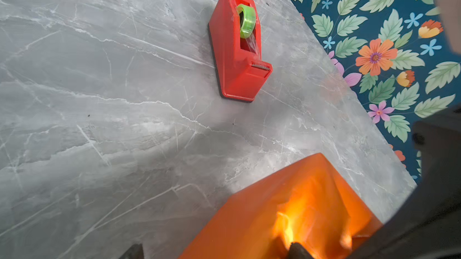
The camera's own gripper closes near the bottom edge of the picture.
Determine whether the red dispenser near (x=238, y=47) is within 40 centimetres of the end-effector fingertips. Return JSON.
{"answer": true}

